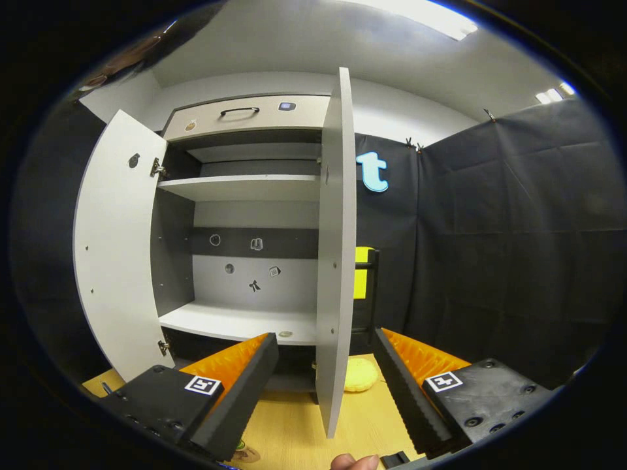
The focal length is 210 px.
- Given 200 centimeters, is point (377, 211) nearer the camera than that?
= Yes.
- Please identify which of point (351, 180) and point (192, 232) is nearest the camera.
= point (351, 180)
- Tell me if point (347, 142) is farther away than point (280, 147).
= No.
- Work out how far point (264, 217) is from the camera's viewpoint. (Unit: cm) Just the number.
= 77.9
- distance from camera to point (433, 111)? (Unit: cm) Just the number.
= 156.2
